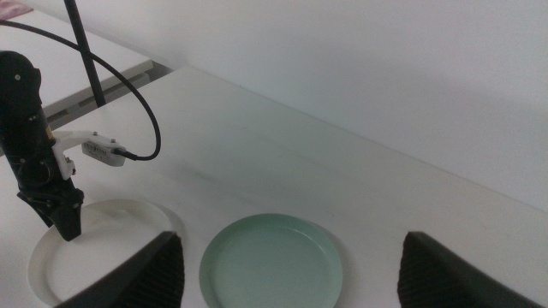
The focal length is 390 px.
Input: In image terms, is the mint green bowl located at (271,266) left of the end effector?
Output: Yes.
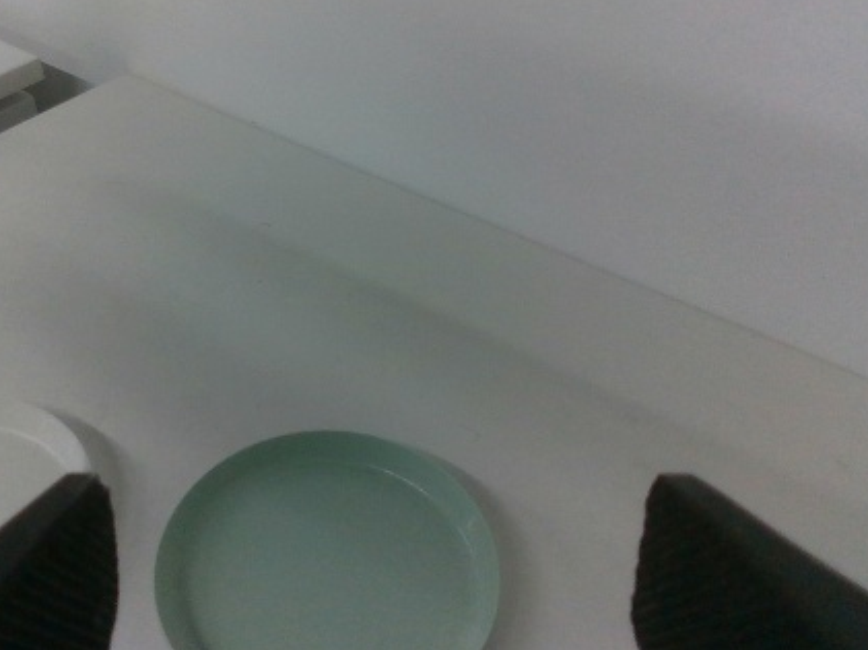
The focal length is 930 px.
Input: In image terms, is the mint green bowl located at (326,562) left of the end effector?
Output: Yes.
